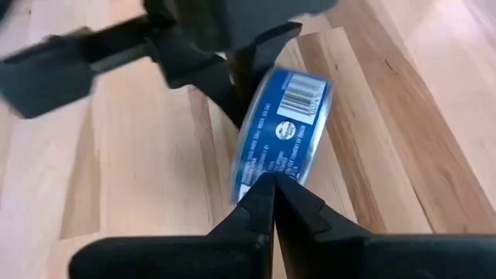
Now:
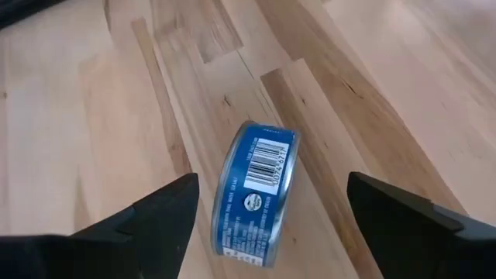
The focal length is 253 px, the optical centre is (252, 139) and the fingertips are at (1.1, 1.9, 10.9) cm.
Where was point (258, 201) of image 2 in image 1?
[291, 129]
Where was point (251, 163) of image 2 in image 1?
[286, 93]
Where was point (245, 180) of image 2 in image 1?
[278, 107]
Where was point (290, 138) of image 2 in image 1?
[326, 80]
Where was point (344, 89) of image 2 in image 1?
[380, 63]
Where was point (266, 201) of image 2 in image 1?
[301, 130]
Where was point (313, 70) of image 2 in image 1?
[351, 39]
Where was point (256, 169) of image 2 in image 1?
[292, 98]
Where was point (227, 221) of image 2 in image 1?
[253, 150]
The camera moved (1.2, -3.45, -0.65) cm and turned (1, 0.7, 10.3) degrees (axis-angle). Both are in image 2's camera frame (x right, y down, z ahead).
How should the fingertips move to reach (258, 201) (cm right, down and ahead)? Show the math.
In image 1: (291, 129)
Lens distortion: small
Corrected for the turn = (291, 129) rotated by (-1, -0.7, -10.3) degrees = (286, 127)
Disparity in y = 127 − 201 = -74 px
Pixels from centre = 127 − 139 = -12 px
Depth = (focal length × move down − pixels from centre × move ahead) / disparity = (253 × (-3.45) − (-12) × (-0.65)) / (-74) = (-872.85 − 7.8) / (-74) = -880.65 / (-74) = 11.9 cm
Right of the camera = (x − centre x) × depth / focal length = (258 − 252) × 11.9 / 253 = 0.3 cm
Down from the camera = (y − centre y) × depth / focal length = (201 − 139) × 11.9 / 253 = 2.9 cm
Offset = (right, down, depth) − fingertips = (0.3, 2.9, 11.9) − (1.1, 1.9, 10.9) = (-0.8, 1.0, 1.0) cm
Between the fingers? maybe
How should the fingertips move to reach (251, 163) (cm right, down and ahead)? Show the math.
In image 1: (286, 93)
Lens distortion: small
Corrected for the turn = (286, 93) rotated by (-1, -0.7, -10.3) degrees = (274, 93)
Disparity in y = 93 − 163 = -70 px
Pixels from centre = 93 − 139 = -46 px
Depth = (focal length × move down − pixels from centre × move ahead) / disparity = (253 × (-3.45) − (-46) × (-0.65)) / (-70) = (-872.85 − 29.9) / (-70) = -902.75 / (-70) = 12.9 cm
Right of the camera = (x − centre x) × depth / focal length = (251 − 252) × 12.9 / 253 = -0.1 cm
Down from the camera = (y − centre y) × depth / focal length = (163 − 139) × 12.9 / 253 = 1.2 cm
Offset = (right, down, depth) − fingertips = (-0.1, 1.2, 12.9) − (1.1, 1.9, 10.9) = (-1.2, -0.7, 2.0) cm
Between the fingers? no
